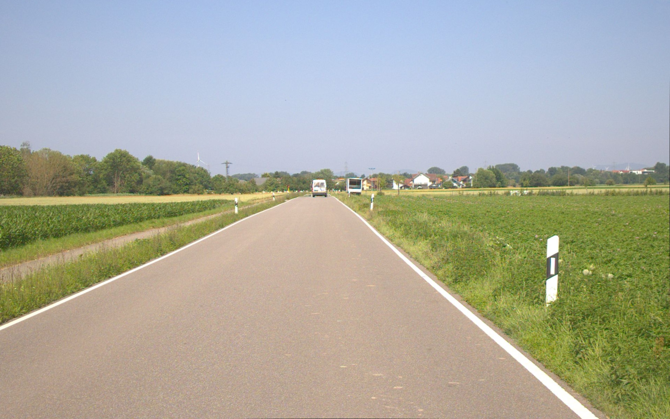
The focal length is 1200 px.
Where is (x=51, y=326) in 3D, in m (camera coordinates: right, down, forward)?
(-3.27, 1.40, 13.92)

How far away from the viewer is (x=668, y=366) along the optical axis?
8342 mm

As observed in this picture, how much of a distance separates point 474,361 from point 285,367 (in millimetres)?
1723

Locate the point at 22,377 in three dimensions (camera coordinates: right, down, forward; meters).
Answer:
(-2.61, 1.44, 10.06)

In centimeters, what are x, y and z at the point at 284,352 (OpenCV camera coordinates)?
(-44, 133, 1091)

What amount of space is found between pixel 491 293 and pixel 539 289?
1.97m

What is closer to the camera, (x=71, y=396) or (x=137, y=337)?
(x=71, y=396)

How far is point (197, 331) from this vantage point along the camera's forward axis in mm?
12678

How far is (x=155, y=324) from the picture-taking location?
45.0ft

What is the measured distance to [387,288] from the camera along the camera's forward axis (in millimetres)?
18204

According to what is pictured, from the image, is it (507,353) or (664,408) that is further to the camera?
(507,353)

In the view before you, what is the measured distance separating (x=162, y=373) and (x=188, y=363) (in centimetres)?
57

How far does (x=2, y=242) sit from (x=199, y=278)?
14001mm

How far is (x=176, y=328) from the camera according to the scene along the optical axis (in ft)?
43.4

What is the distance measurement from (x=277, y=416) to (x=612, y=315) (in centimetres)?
426

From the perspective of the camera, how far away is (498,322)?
13.7 metres

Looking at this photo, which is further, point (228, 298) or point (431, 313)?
point (228, 298)

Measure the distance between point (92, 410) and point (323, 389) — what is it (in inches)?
67.6

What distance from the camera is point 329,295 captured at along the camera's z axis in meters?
16.9

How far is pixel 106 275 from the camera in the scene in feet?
70.2

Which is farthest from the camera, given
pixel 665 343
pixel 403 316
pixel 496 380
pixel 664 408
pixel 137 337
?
pixel 403 316

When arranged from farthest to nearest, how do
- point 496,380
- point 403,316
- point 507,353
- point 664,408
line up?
1. point 403,316
2. point 507,353
3. point 496,380
4. point 664,408

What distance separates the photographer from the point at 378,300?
52.5ft
